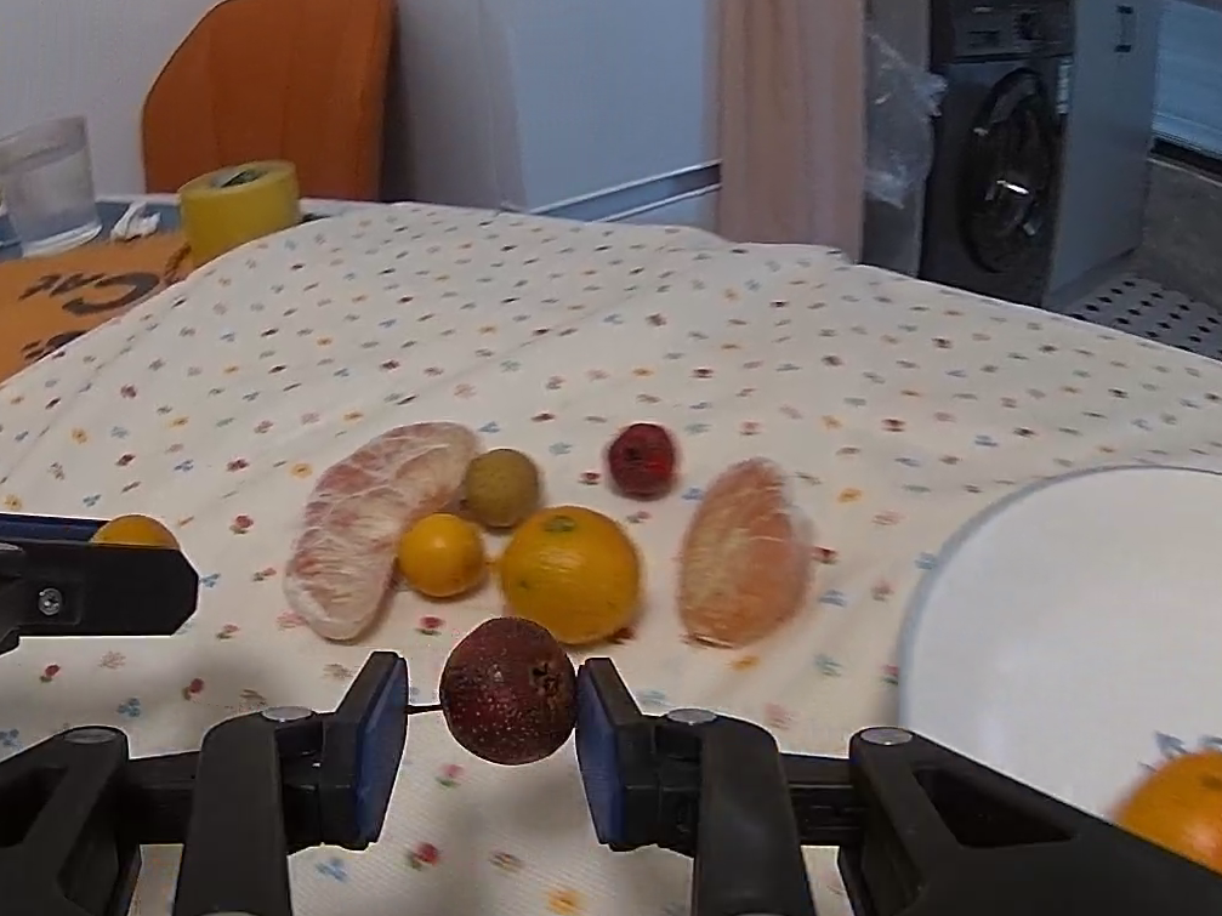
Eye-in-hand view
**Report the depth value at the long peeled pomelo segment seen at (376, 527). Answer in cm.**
27.6 centimeters.

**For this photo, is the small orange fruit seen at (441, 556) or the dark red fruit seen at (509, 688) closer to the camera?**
The dark red fruit.

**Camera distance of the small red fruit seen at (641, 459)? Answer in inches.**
11.8 inches.

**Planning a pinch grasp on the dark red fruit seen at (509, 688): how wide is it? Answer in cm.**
2.3 centimeters.

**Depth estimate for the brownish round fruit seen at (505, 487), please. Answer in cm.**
28.6 centimeters.

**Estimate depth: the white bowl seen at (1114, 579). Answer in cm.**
21.3 centimeters.

